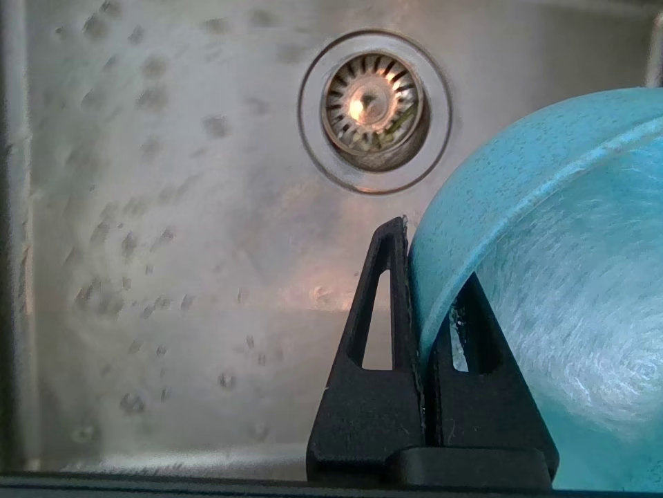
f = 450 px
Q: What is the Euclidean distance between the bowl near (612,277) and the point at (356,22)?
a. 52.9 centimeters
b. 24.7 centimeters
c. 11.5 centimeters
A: b
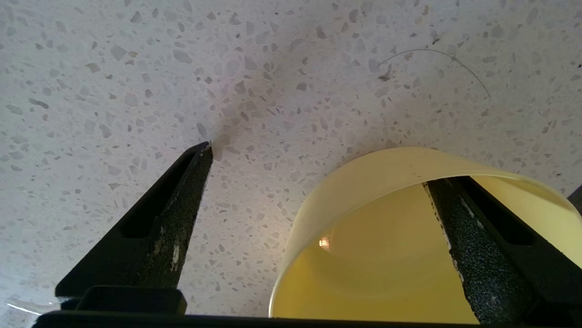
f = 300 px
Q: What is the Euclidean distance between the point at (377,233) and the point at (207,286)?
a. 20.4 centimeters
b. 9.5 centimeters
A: b
